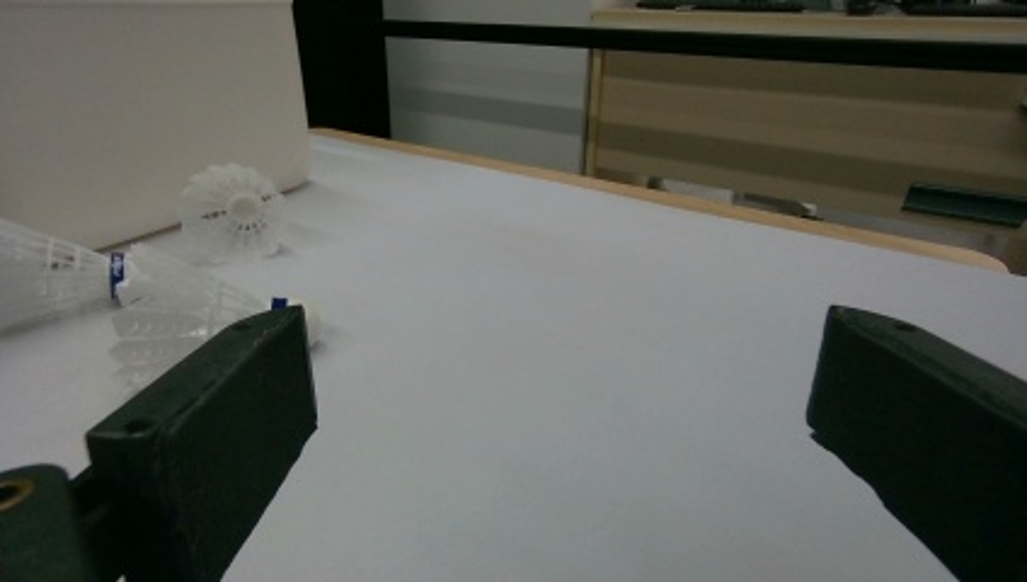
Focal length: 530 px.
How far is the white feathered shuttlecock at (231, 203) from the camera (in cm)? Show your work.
True size ≈ 6.0 cm
Opposite edges: (231, 166), (231, 258)
Size in pixels = 258 - 166 = 92 px
Depth = focal length × true size / size in pixels = 530 × 6.0 / 92 = 34.6 cm
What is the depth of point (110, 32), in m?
0.310
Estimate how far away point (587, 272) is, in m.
0.328
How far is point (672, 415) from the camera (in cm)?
21.5
